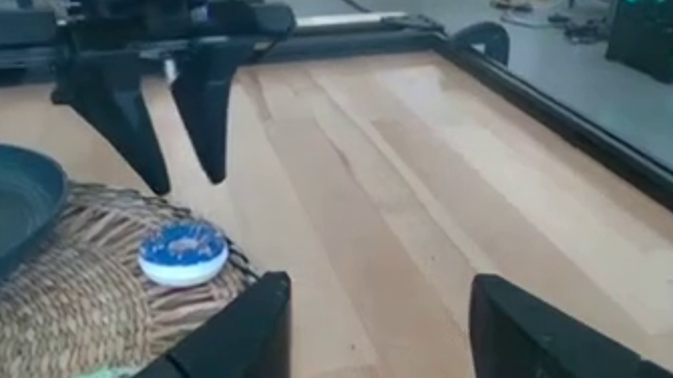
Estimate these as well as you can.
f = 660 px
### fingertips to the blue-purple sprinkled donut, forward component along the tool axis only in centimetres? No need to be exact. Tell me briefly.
I'd say 24 centimeters.

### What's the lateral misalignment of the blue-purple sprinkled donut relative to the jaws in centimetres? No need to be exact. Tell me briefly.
Approximately 9 centimeters to the left.

